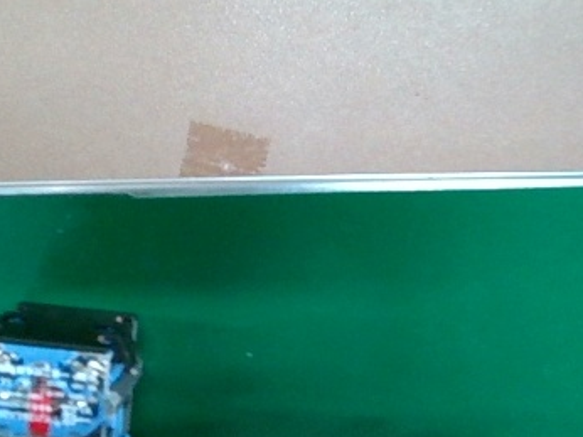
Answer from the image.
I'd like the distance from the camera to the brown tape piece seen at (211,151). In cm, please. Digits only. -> 23.5
